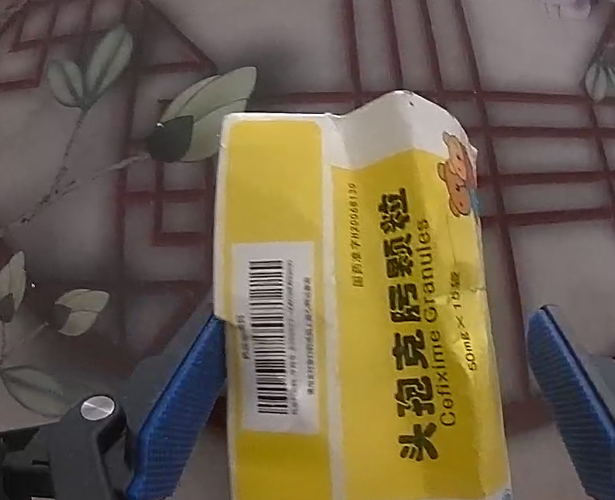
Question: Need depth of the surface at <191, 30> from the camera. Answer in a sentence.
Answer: The estimated depth of the surface at <191, 30> from the camera is 15.3 centimetres.

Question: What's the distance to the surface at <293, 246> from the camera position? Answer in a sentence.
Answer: The z-distance from the camera to the surface at <293, 246> is 11.1 centimetres.

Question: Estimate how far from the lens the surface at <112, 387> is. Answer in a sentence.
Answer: The picture puts the surface at <112, 387> at a depth of 13.0 centimetres.

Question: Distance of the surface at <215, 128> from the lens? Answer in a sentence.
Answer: The estimated depth of the surface at <215, 128> from the camera is 14.6 centimetres.

